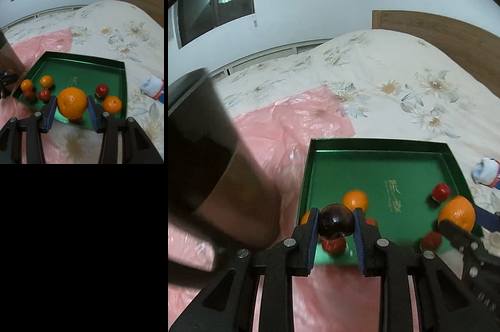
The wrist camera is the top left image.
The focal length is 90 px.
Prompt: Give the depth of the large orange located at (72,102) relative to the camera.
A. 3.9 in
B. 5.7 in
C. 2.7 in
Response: A

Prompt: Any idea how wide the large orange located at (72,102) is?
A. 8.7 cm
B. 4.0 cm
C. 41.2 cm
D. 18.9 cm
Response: B

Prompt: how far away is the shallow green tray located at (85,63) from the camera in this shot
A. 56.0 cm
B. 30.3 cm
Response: B

